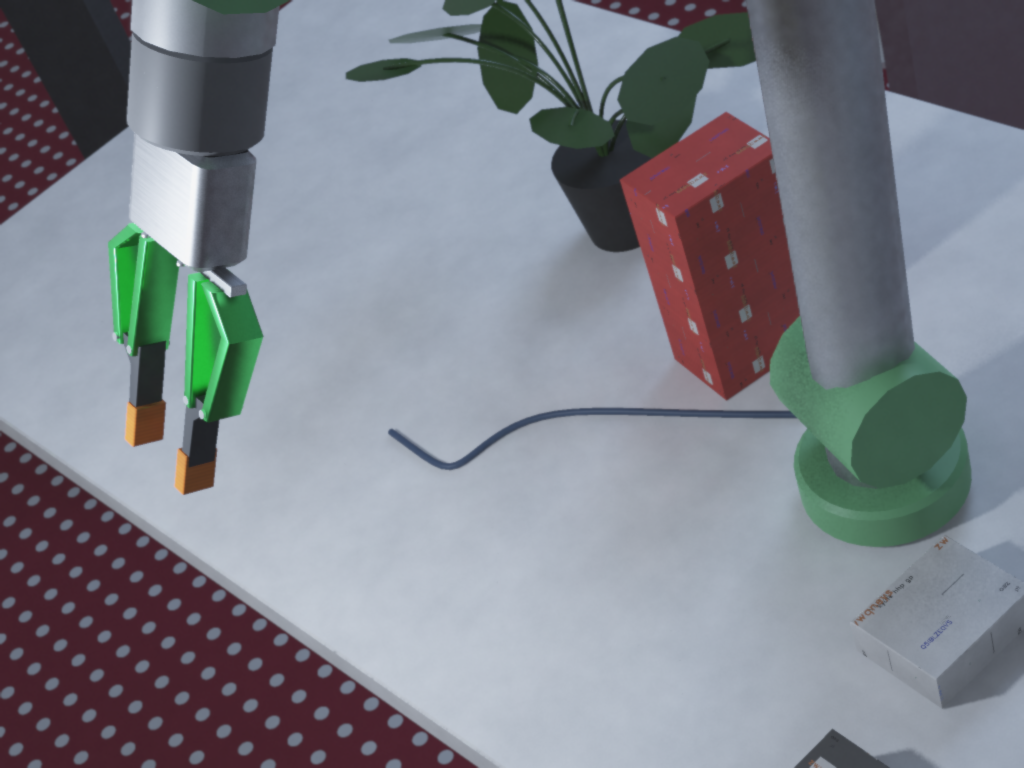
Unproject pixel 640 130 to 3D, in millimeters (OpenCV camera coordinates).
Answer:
(97, -191, 1353)

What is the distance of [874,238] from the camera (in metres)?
1.04

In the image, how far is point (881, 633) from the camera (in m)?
1.10

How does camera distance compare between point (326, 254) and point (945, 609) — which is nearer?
point (945, 609)

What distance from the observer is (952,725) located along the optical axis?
1.08 metres

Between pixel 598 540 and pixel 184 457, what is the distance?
42.0 cm

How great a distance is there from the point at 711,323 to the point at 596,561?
187mm

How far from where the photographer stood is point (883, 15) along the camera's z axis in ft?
7.28

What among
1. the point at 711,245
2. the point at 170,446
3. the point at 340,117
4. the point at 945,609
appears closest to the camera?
the point at 945,609

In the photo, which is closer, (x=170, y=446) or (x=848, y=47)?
(x=848, y=47)

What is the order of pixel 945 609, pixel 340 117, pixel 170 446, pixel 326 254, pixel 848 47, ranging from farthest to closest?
pixel 340 117, pixel 326 254, pixel 170 446, pixel 945 609, pixel 848 47

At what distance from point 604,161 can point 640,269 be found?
0.302 ft

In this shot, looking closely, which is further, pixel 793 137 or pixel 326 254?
pixel 326 254

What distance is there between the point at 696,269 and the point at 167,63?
0.52 metres

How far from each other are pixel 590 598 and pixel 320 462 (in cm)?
27.9

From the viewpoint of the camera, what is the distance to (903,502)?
116.1cm

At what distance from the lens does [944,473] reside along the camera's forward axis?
1.17 m

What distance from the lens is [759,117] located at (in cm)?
155.1

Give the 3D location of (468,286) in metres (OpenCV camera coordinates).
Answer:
(-0.036, -0.081, 1.499)

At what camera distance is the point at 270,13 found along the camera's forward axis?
81.8 cm

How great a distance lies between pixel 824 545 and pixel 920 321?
0.714 feet

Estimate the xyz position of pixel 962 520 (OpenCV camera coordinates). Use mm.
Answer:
(297, 90, 1182)

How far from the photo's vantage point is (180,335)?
1562mm
